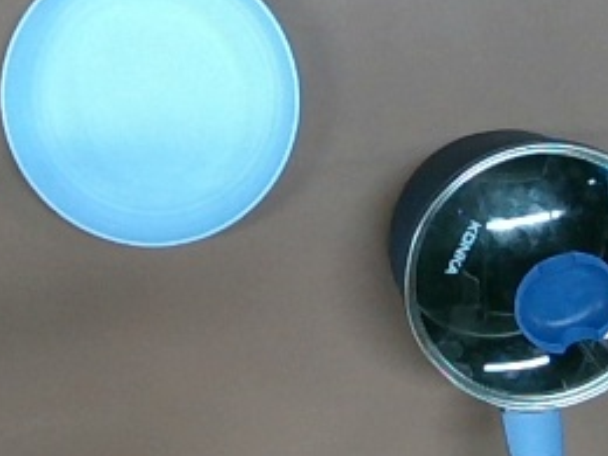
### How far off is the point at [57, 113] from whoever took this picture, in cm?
60.6

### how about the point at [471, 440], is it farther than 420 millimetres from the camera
Yep.

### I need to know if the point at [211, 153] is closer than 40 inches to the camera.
Yep.

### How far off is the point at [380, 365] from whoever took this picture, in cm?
67.3

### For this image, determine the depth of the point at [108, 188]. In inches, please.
24.5

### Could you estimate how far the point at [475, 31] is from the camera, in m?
0.618

